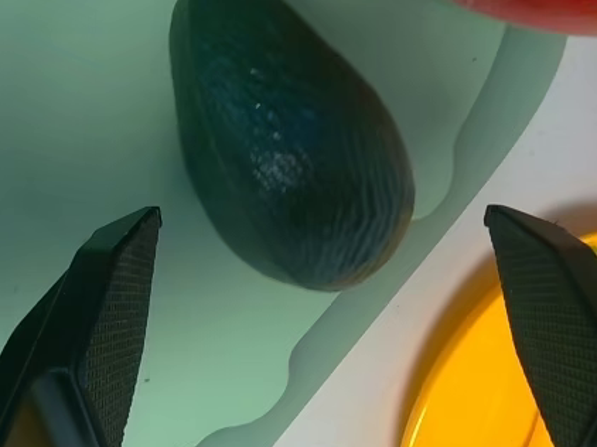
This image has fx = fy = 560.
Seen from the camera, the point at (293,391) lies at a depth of 20.8 centimeters.
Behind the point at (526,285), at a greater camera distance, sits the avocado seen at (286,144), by 3.6 centimeters.
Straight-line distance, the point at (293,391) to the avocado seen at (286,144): 10.3 centimeters.
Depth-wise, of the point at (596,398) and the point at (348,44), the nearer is the point at (596,398).
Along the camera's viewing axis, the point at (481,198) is 22.3 centimeters out.
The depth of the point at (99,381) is 9.0 centimeters.
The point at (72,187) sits 16.2 centimeters from the camera.
